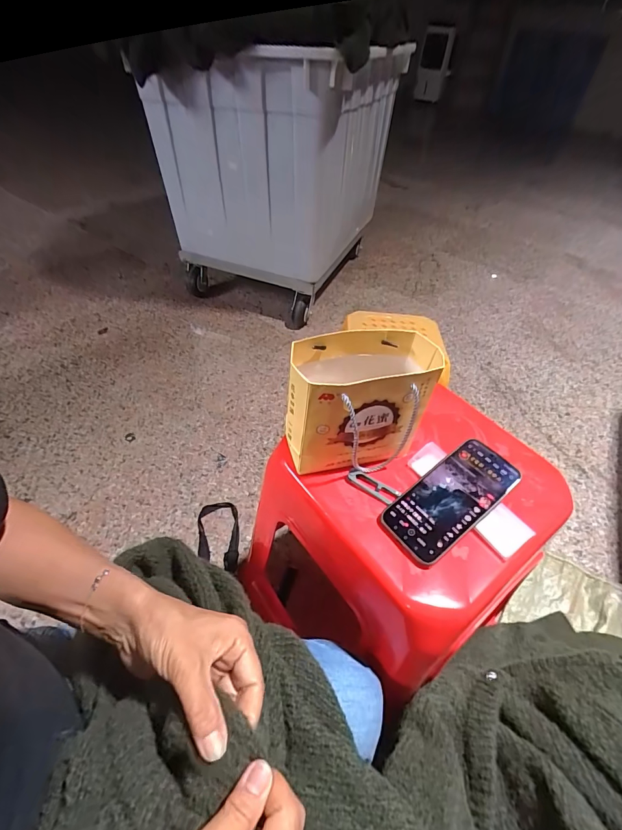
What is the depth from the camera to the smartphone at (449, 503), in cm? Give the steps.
Edges: (401, 547), (499, 455)
True span across the line of sight ≈ 15.4 cm
Span in pixels = sqrt((499 - 401)^2 + (547 - 455)^2) = 134 px
Focal length ≈ 390 px
Depth = focal length * true span / span in pixels = 390 * 15.4 / 134 = 44.8 cm
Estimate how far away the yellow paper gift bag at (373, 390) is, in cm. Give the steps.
Edges: (289, 368), (449, 368)
True span across the line of sight ≈ 19.3 cm
Span in pixels = 449 - 289 = 160 px
Depth = focal length * true span / span in pixels = 390 * 19.3 / 160 = 47.0 cm
